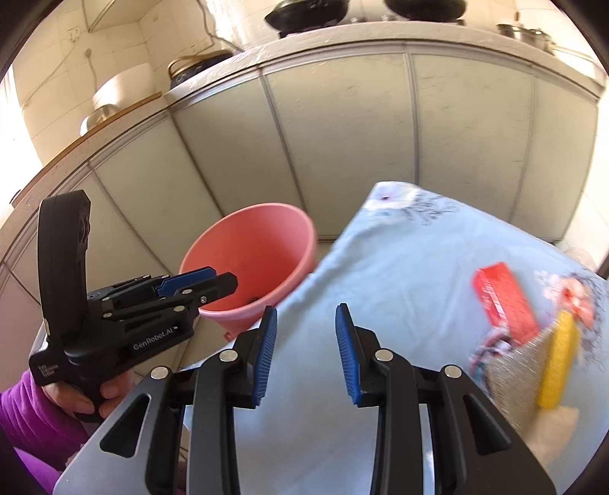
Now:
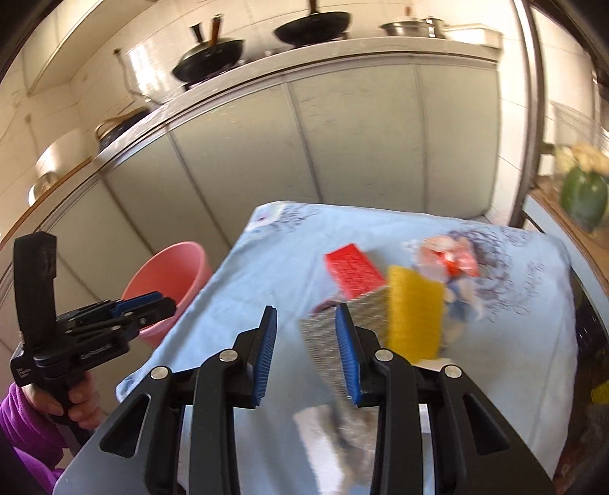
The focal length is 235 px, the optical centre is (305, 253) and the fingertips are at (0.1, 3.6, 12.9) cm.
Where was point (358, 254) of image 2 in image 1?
[510, 277]
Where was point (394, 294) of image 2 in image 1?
[561, 341]
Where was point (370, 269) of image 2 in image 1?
[521, 298]
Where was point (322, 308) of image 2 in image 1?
[495, 340]
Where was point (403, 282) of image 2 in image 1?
[570, 330]
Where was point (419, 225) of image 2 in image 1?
[549, 257]
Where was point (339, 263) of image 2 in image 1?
[494, 284]
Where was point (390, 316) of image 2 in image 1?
[551, 364]
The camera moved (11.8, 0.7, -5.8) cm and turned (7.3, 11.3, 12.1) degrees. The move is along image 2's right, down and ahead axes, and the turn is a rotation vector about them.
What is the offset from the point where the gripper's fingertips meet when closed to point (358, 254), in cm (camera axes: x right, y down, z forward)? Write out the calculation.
Match in image 1: (510, 277)
Lens distortion: too large to triangulate
Depth by eye ~ 26.9 cm
Right of the camera ~ 6.2 cm
Down from the camera ~ 0.2 cm
From the fingertips = (right, down, depth) - fingertips = (6.2, 0.2, 26.9) - (0.1, 3.6, 12.9) = (6.1, -3.4, 14.0) cm
Is that point where the fingertips would close? no
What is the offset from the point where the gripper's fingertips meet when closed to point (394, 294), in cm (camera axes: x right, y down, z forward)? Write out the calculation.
Match in image 1: (561, 341)
Lens distortion: too large to triangulate
Depth by eye ~ 16.9 cm
Right of the camera ~ 6.9 cm
Down from the camera ~ 3.2 cm
From the fingertips = (right, down, depth) - fingertips = (6.9, 3.2, 16.9) - (0.1, 3.6, 12.9) = (6.8, -0.4, 4.0) cm
Is that point where the fingertips would close? no
